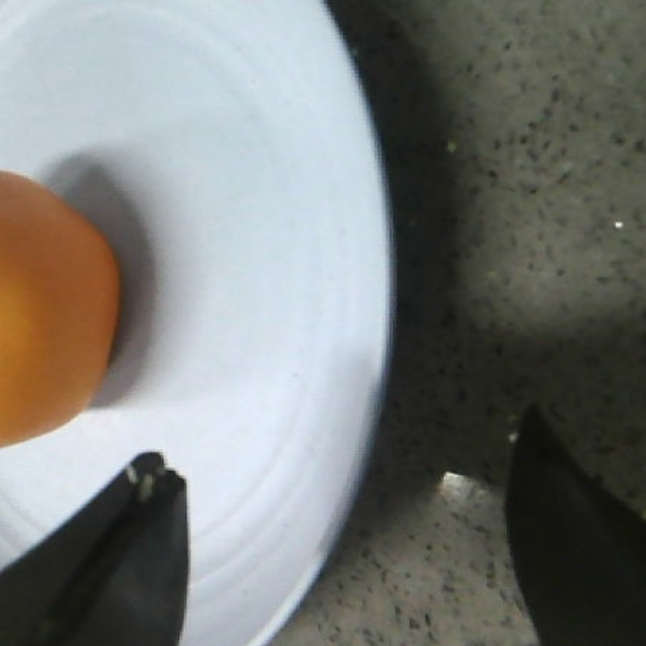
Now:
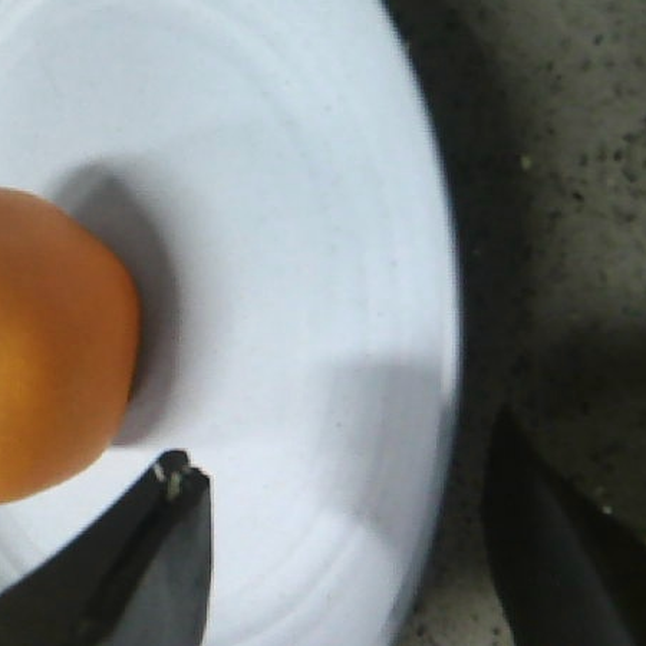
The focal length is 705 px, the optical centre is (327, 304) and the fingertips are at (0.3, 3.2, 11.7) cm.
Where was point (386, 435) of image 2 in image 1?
[336, 380]
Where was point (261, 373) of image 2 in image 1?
[228, 334]
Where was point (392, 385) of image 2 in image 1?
[341, 337]
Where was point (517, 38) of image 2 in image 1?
[444, 44]
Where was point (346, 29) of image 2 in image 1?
[302, 35]
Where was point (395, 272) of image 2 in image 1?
[344, 240]
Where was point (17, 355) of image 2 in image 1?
[14, 308]
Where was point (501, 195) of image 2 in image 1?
[432, 174]
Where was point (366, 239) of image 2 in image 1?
[319, 214]
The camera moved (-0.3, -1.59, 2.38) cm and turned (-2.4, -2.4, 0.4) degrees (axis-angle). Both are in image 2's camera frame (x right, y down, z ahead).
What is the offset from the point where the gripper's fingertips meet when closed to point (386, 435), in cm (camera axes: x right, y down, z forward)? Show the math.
Same point in image 1: (336, 380)
Lens distortion: small
With the camera's turn undone = (336, 380) rotated by (2.4, 2.4, -0.4) degrees = (366, 350)
Parallax in y = 350 - 435 = -85 px
Pixels from centre = 350 - 304 = 46 px
Depth = (focal length · move down - pixels from centre · move ahead) / parallax = (705 · (-1.59) - 46 · 2.38) / (-85) = (-1120.95 - 109.48) / (-85) = -1230.43 / (-85) = 14.5 cm
Right of the camera = (x - centre x) · depth / focal length = (386 - 327) · 14.5 / 705 = 1.2 cm
Down from the camera = (y - centre y) · depth / focal length = (435 - 304) · 14.5 / 705 = 2.7 cm
Offset = (right, down, depth) - fingertips = (1.2, 2.7, 14.5) - (0.3, 3.2, 11.7) = (0.9, -0.5, 2.8) cm
Between the fingers? no
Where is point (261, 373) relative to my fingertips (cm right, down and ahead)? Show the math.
Same point in image 1: (228, 334)
Lens distortion: small
With the camera's turn undone = (228, 334) rotated by (2.4, 2.4, -0.4) degrees = (258, 305)
Parallax in y = 305 - 373 = -68 px
Pixels from centre = 305 - 304 = 1 px
Depth = (focal length · move down - pixels from centre · move ahead) / parallax = (705 · (-1.59) - 1 · 2.38) / (-68) = (-1120.95 - 2.38) / (-68) = -1123.33 / (-68) = 16.5 cm
Right of the camera = (x - centre x) · depth / focal length = (261 - 327) · 16.5 / 705 = -1.5 cm
Down from the camera = (y - centre y) · depth / focal length = (373 - 304) · 16.5 / 705 = 1.6 cm
Offset = (right, down, depth) - fingertips = (-1.5, 1.6, 16.5) - (0.3, 3.2, 11.7) = (-1.8, -1.6, 4.8) cm
Between the fingers? no
